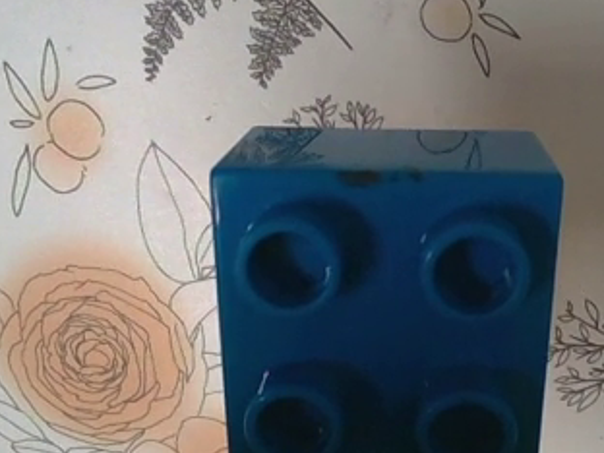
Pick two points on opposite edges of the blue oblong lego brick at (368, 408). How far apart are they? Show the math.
Physical size ~ 3.1 cm
Opposite edges: (225, 408), (543, 408)
Apparent size = 543 - 225 = 318 px
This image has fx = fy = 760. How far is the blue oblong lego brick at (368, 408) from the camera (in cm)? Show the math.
Distance = focal length * physical size / apparent size = 760 * 3.1 / 318 = 7.4 cm
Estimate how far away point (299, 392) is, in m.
0.071
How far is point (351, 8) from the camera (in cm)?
12.2
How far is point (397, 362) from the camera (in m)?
0.072
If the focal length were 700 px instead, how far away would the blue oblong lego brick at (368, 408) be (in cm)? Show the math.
Distance = focal length * physical size / apparent size = 700 * 3.1 / 318 = 6.8 cm
